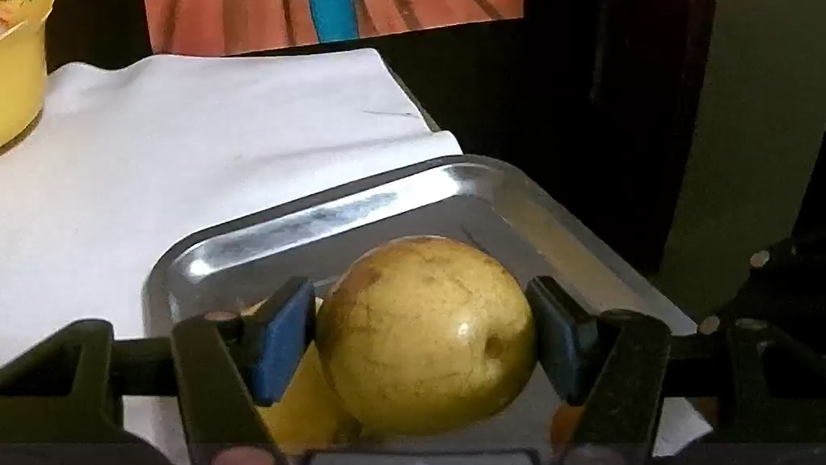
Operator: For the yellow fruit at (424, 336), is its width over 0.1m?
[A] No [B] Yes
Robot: A
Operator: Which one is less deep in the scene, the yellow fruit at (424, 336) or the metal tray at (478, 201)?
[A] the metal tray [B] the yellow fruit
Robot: B
